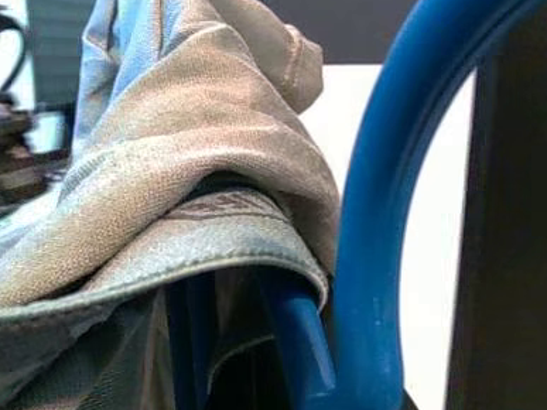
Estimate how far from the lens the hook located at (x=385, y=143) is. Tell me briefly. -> Estimated at 0.063m.
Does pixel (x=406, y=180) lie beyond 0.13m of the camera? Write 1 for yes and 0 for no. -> 0
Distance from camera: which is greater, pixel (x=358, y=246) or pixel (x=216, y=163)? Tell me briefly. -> Farther: pixel (x=216, y=163)
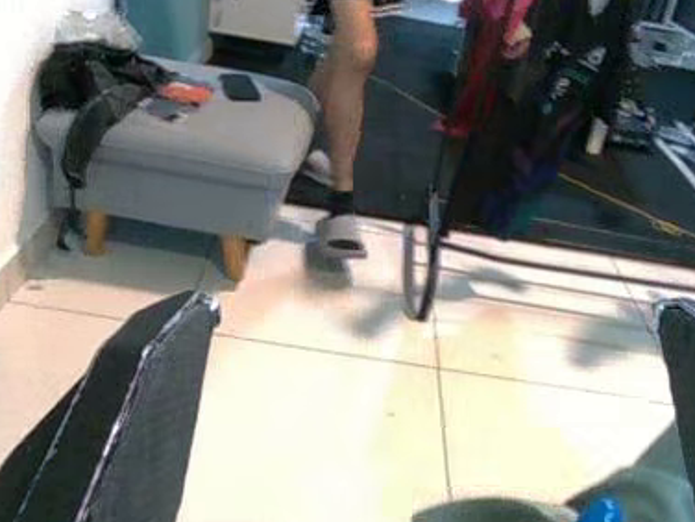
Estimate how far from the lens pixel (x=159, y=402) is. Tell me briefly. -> Estimated at 0.091m.
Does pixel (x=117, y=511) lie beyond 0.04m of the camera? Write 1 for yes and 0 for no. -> 1
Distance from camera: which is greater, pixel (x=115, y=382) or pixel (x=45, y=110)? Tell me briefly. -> Farther: pixel (x=45, y=110)
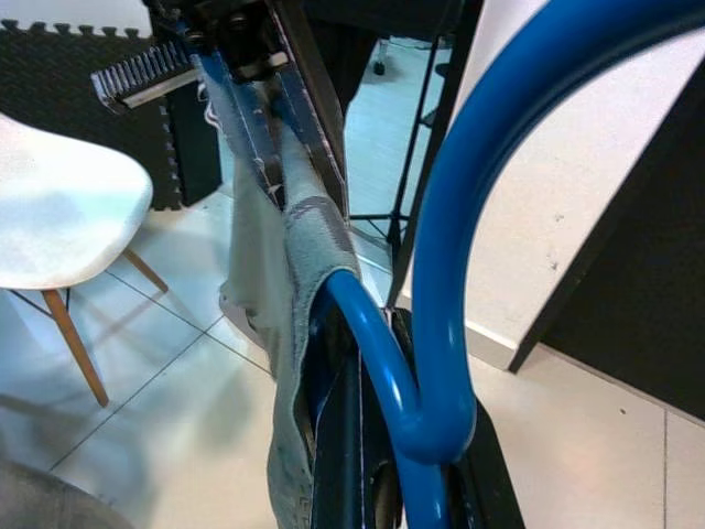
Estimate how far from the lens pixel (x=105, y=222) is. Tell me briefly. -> Estimated at 0.793m.
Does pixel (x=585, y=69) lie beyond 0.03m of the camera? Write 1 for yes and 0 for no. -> 1
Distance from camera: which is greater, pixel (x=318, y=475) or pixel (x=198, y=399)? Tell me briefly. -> Farther: pixel (x=198, y=399)
